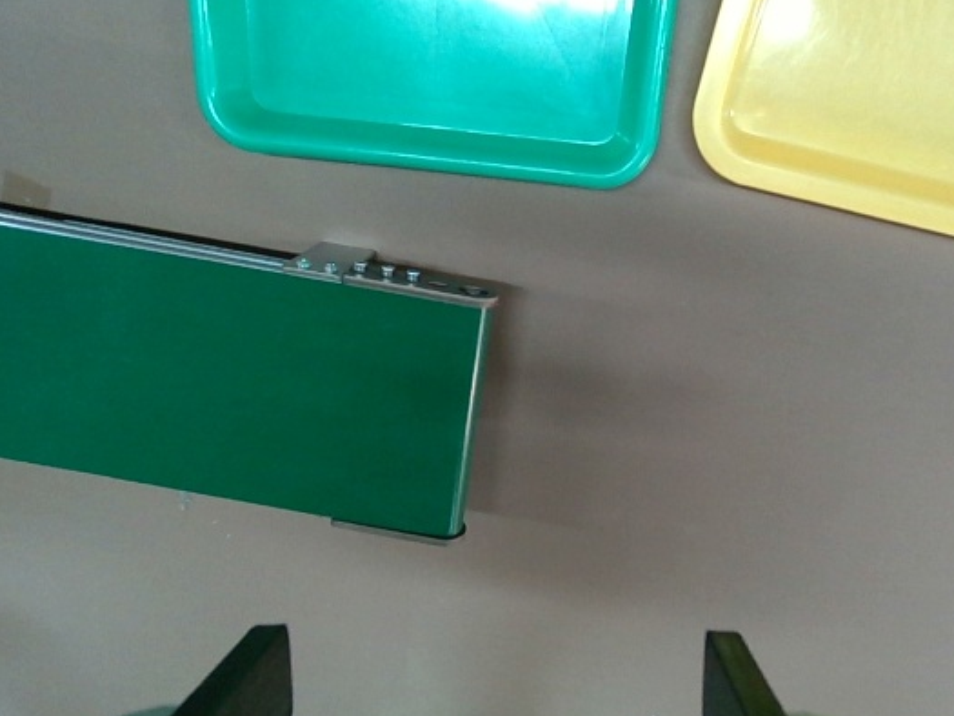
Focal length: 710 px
> If the gripper were to line up with the yellow tray at pixel (927, 89), would it shift left or right?
right
> I need the approach-axis distance from the fingertips to the yellow tray at pixel (927, 89).
approx. 23.5 centimeters
> What's the approach distance from the fingertips to the green tray at pixel (515, 66)?
approx. 25.0 centimeters
